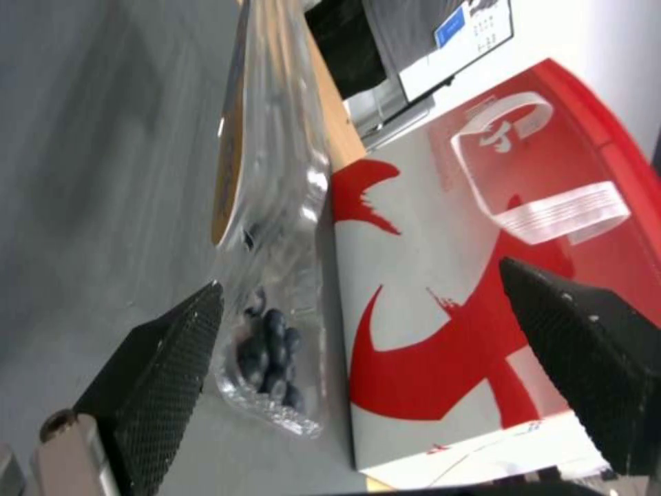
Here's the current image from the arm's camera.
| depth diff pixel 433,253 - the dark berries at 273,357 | 10 cm |
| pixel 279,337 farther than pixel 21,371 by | 11 cm |
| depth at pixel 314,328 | 28 cm |
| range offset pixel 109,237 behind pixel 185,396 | 5 cm |
